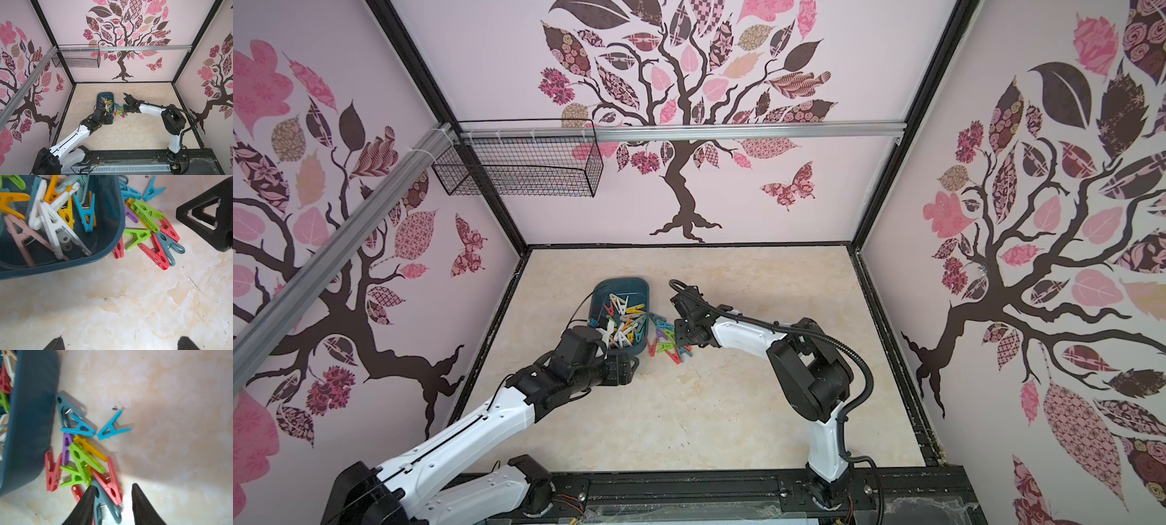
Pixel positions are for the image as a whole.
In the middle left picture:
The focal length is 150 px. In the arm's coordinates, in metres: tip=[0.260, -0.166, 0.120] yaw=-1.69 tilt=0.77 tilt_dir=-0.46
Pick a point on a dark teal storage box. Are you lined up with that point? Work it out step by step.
Dark teal storage box: pixel (15, 273)
Going straight down, the gripper lands at: (91, 325)
Error right in the image ≈ -0.073 m
Error up in the image ≈ 0.049 m
Image right, in the arm's axes = (cos(yaw), sin(yaw)) = (cos(-1.69), sin(-1.69)) = (-0.119, -0.993)
Image up, in the arm's axes = (-sin(yaw), cos(yaw)) = (0.993, -0.119)
Move = error right * image right + error up * image up = -0.073 * (-0.119, -0.993) + 0.049 * (0.993, -0.119) = (0.057, 0.067) m
Goal = tip + move = (0.260, -0.166) + (0.057, 0.067) = (0.317, -0.099) m
Distance to move = sqrt(0.057^2 + 0.067^2) = 0.088 m
Lined up (within 0.02 m)? 0.088 >= 0.02, so no
